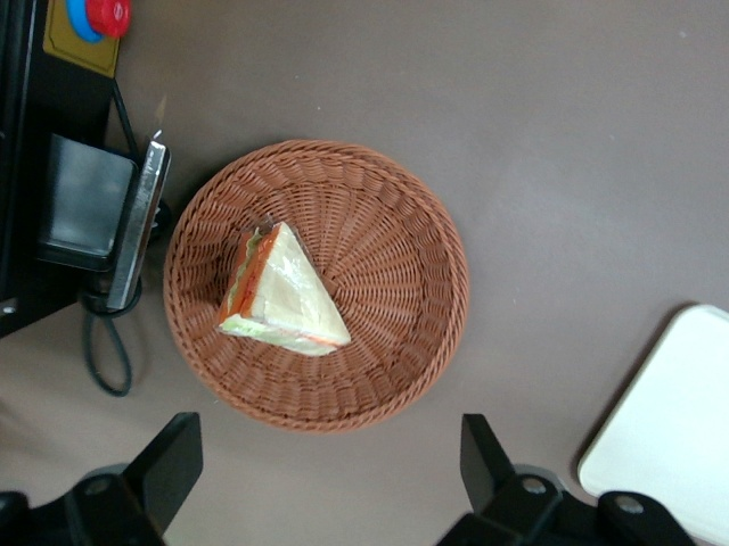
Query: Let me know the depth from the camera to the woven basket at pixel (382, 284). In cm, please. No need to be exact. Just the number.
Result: 46
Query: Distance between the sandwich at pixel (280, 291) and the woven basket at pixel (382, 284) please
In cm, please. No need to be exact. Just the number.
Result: 12
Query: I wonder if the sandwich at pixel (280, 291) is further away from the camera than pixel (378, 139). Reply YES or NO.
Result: NO
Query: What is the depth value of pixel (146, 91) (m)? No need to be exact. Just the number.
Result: 0.42
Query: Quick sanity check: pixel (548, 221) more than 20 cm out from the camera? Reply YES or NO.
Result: YES
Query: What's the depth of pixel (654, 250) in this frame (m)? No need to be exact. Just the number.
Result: 0.48
